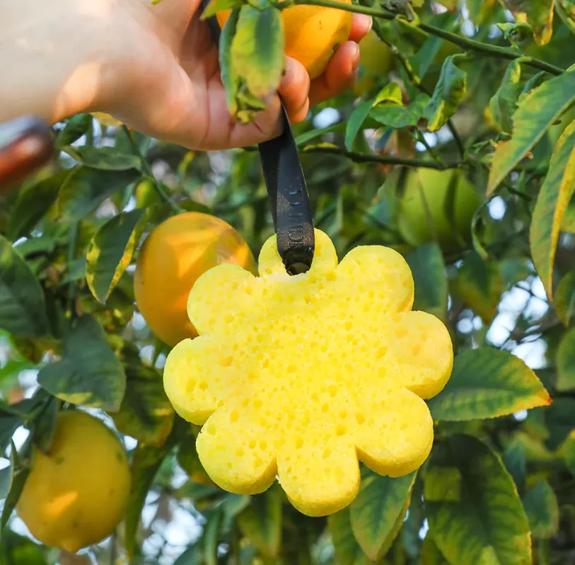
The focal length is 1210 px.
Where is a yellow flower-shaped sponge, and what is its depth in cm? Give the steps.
Location: (310, 374)
Opposite edges: (175, 406), (448, 340)
Size in the image = sqrt((448 - 175)**2 + (406 - 340)**2) = 281 px
True size ~ 11.0 cm
Distance = focal length * true size / size in the image = 1210 * 11.0 / 281 = 47.4 cm
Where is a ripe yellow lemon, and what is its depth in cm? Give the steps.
Location: (76, 485)
Opposite edges: (59, 546), (95, 418)
Size in the image = sqrt((95 - 59)**2 + (546 - 418)**2) = 133 px
True size ~ 7.5 cm
Distance = focal length * true size / size in the image = 1210 * 7.5 / 133 = 68.2 cm
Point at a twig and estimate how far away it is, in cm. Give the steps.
Location: (382, 158)
Opposite edges: (303, 150), (462, 166)
Size in the image = sqrt((462 - 303)**2 + (166 - 150)**2) = 160 px
True size ~ 9.1 cm
Distance = focal length * true size / size in the image = 1210 * 9.1 / 160 = 68.8 cm
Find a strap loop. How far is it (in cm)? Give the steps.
Location: (285, 191)
Opposite edges: (206, 0), (308, 267)
Size in the image = sqrt((308 - 206)**2 + (267 - 0)**2) = 286 px
True size ~ 11.3 cm
Distance = focal length * true size / size in the image = 1210 * 11.3 / 286 = 47.8 cm
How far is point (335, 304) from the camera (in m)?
0.476
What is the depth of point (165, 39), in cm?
53.8
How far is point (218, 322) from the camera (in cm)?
48.0
